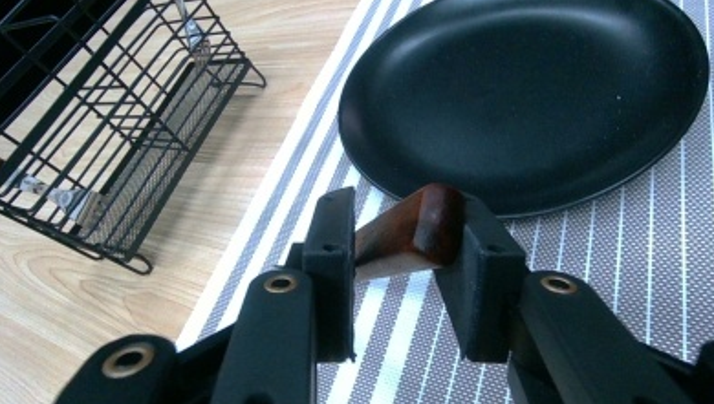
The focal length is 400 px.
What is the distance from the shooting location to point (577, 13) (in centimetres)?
27.3

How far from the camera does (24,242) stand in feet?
1.28

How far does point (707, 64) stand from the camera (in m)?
0.20

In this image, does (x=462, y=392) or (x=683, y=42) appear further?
(x=683, y=42)

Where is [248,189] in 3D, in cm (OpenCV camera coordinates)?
(-8.7, -1.0, 31.6)

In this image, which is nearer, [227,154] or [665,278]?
[665,278]

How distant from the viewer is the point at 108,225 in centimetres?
35.1

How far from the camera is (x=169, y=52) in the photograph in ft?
1.67

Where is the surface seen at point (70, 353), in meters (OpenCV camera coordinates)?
(-0.210, 0.111, 0.288)

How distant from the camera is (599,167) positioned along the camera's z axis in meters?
0.20

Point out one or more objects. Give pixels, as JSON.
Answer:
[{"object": "wooden handle", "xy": [409, 229]}]

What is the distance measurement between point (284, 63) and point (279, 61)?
10mm

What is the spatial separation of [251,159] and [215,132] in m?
0.07

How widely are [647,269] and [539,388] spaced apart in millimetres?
161

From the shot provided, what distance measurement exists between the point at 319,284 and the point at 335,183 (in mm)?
213

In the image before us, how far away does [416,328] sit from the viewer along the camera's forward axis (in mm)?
210

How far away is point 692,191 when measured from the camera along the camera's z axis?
19.9 centimetres

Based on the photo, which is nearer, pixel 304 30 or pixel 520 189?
pixel 520 189
